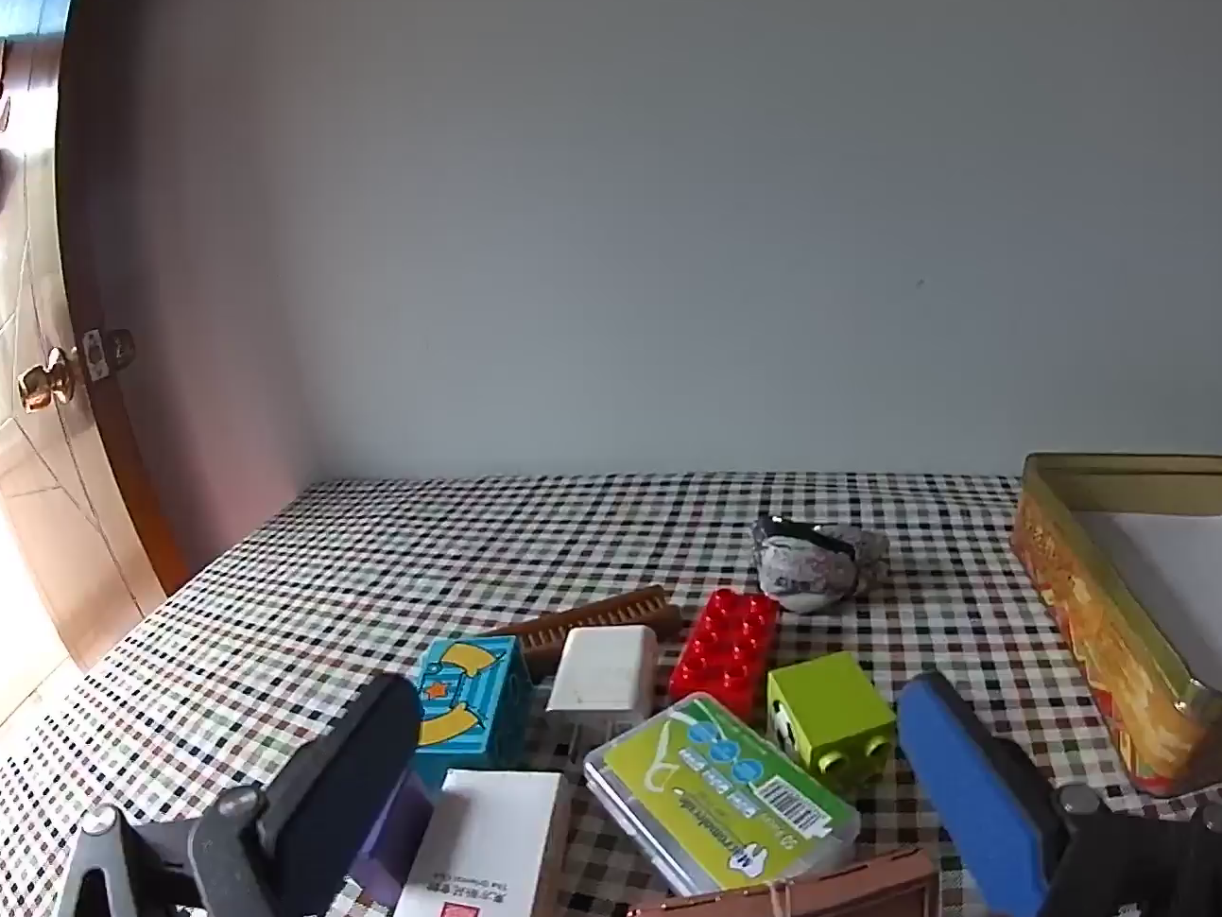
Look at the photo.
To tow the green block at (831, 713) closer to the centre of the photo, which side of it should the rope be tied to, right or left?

Left.

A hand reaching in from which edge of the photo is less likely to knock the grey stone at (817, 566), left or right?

Left.

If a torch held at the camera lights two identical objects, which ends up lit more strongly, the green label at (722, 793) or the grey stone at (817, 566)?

The green label.

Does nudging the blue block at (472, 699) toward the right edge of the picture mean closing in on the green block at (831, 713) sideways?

Yes.

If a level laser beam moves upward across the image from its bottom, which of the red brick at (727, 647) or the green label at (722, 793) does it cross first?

The green label.

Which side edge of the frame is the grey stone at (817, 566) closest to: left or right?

Right.

